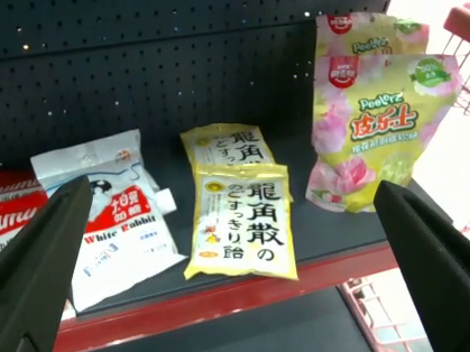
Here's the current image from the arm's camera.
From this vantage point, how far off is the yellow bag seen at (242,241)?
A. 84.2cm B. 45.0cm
B.
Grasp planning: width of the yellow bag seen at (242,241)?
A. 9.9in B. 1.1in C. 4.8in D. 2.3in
C.
